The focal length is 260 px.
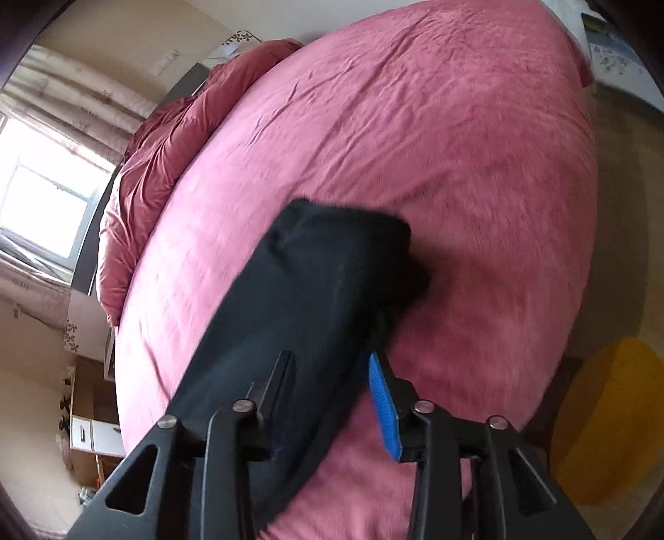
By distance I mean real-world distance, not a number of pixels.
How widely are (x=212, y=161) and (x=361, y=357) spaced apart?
27.08 inches

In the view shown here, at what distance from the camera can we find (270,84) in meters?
0.638

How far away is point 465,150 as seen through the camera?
6.17 inches

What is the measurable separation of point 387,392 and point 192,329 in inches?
12.15

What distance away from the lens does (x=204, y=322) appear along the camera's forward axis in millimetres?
295

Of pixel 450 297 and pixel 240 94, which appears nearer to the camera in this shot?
pixel 450 297

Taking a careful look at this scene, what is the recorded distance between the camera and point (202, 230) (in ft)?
1.359

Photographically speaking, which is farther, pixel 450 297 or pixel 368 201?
pixel 368 201

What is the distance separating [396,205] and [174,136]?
1.181m

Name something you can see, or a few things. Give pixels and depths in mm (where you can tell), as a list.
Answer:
- window [37, 199]
- yellow rug [613, 416]
- bed [456, 145]: 162 mm
- pants [310, 310]
- low cabinet [95, 431]

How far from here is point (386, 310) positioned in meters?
0.162

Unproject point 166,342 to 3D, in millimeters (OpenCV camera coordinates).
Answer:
(-278, 90, 367)

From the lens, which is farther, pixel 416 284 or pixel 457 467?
pixel 416 284

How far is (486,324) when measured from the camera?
0.124 meters

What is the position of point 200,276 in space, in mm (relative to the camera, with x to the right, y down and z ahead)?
(-191, -20, 347)

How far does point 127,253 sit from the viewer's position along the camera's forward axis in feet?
2.920

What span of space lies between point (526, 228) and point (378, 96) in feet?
0.794

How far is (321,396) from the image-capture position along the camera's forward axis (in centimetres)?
15.8
